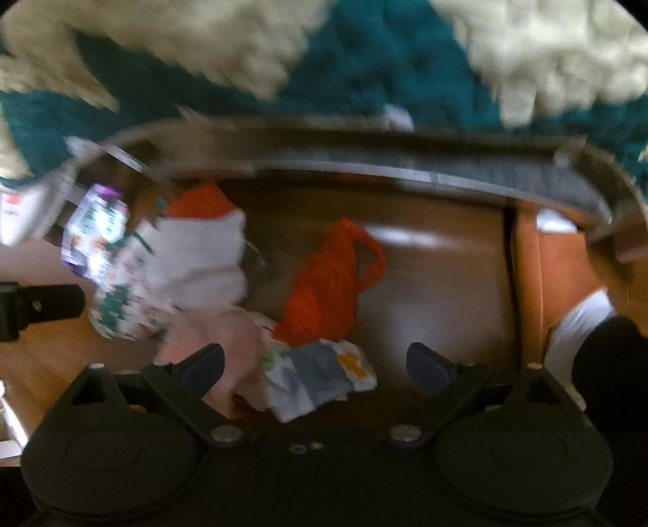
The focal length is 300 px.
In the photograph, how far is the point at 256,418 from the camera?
0.352 m

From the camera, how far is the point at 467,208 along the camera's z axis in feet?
1.127

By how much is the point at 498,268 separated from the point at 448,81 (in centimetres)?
28.3

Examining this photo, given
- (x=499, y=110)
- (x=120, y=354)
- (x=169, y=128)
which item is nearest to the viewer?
(x=499, y=110)

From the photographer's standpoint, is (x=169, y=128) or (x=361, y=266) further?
(x=361, y=266)

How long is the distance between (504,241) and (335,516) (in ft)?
1.260

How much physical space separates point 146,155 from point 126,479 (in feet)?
1.191

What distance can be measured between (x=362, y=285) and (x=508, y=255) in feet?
0.633

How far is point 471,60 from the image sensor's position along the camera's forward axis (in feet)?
0.300

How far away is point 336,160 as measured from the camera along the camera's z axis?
0.266 meters

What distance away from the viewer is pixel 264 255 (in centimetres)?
38.4

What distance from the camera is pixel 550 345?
25.7cm

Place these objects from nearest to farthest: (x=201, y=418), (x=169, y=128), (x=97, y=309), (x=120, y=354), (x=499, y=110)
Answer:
(x=201, y=418) → (x=499, y=110) → (x=169, y=128) → (x=97, y=309) → (x=120, y=354)

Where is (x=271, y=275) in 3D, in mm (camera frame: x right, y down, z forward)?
(-60, -1, 379)

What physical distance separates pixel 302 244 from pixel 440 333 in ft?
0.659

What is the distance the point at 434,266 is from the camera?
343mm

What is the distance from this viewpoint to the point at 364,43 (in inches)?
3.85

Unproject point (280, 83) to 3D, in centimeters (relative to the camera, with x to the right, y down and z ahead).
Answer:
(-2.0, -10.2, 13.6)

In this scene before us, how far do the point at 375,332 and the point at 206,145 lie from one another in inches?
11.38

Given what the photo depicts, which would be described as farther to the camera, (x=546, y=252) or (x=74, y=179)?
(x=74, y=179)

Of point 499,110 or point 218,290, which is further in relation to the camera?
point 218,290

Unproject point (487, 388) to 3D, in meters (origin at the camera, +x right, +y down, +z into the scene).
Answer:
(0.051, 0.033, 0.076)

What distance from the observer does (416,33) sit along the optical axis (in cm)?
8.6
